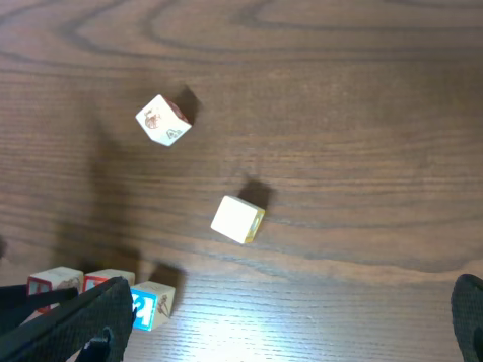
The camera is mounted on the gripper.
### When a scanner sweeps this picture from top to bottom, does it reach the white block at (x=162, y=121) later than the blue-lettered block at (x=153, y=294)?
no

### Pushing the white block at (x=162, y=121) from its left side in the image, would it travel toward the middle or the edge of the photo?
the middle

